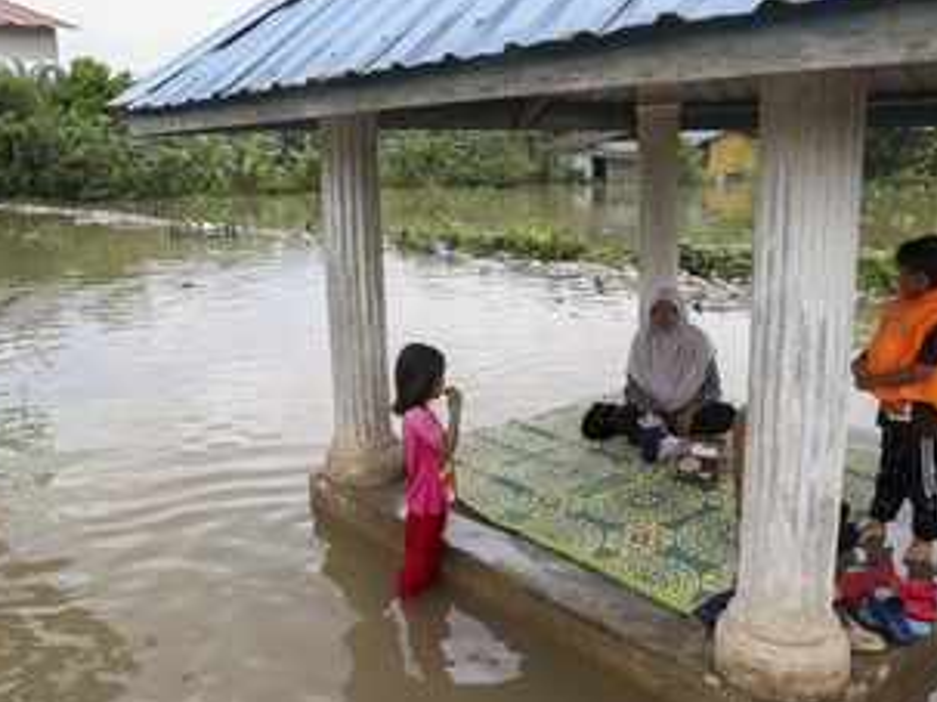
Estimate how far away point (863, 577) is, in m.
3.74
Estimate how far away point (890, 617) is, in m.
3.62
